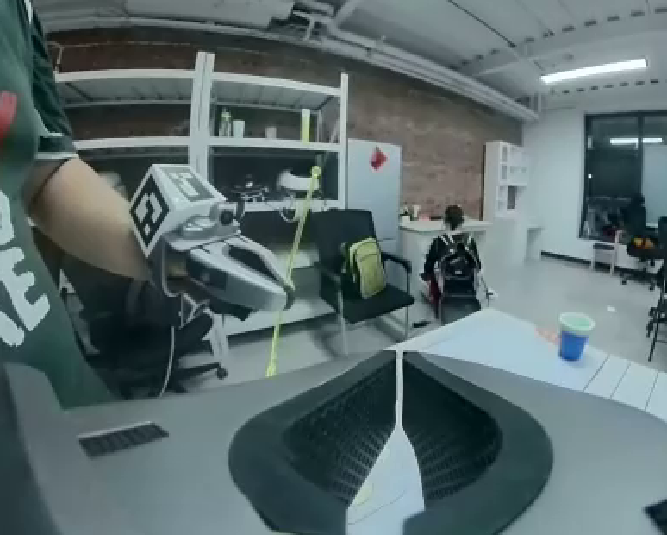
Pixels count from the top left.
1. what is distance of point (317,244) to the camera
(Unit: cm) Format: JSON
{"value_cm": 175}
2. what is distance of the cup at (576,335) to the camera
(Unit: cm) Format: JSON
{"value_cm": 37}
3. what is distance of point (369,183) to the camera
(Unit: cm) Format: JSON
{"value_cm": 202}
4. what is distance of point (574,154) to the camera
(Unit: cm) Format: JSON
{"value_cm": 279}
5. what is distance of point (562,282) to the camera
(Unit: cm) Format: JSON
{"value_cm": 253}
